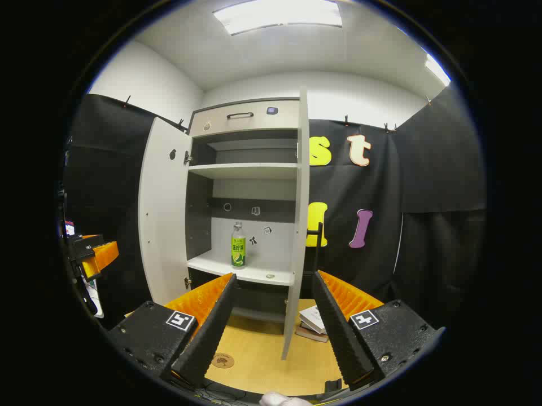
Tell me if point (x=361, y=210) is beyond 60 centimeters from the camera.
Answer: yes
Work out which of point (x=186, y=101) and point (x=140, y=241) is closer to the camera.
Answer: point (x=140, y=241)
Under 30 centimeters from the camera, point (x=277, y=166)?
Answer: no
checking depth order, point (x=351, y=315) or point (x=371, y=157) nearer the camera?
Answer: point (x=351, y=315)
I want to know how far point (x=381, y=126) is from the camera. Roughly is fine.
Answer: 100 centimeters
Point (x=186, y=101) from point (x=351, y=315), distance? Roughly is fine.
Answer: 184 centimeters
